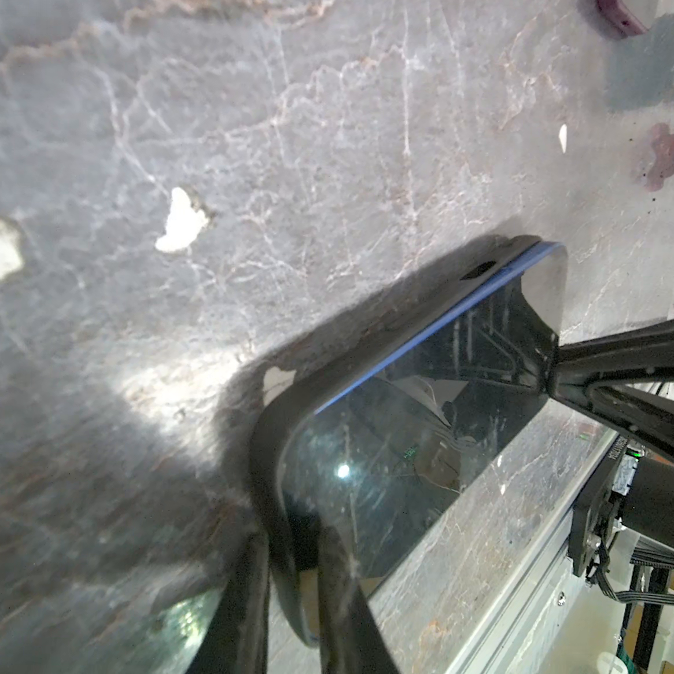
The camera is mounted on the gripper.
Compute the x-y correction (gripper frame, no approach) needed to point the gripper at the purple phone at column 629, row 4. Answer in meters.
Right by 0.163 meters, up by 0.131 meters.
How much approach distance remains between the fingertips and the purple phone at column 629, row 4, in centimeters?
16.1 centimeters.
